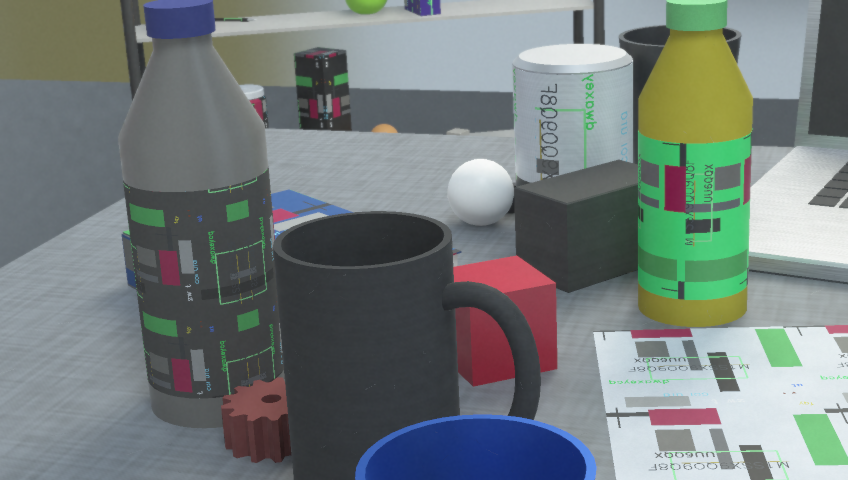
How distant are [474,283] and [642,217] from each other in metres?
0.22

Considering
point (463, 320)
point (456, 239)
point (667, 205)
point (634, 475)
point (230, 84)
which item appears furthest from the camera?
point (456, 239)

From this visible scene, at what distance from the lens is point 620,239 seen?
0.78m

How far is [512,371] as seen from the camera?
66.2 cm

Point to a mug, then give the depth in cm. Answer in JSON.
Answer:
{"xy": [378, 334], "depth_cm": 51.0}

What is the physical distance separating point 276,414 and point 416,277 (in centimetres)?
11.9

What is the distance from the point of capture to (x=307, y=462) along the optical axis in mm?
540

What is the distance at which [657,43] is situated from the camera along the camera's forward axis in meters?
0.92

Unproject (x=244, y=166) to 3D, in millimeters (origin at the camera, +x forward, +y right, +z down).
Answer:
(601, -78, -32)

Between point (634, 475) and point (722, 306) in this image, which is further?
point (722, 306)

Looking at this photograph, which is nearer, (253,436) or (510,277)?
(253,436)

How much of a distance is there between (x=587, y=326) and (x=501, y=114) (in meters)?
4.40

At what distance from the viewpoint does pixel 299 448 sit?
54.3cm

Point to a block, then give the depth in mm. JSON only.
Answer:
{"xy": [580, 224], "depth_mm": 759}

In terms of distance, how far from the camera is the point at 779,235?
2.644ft

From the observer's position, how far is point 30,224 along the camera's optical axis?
4.07 metres

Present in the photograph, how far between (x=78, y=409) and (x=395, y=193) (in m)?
0.36

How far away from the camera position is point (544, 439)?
0.45 meters

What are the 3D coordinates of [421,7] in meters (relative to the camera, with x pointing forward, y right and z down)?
(2.494, -0.005, -0.422)
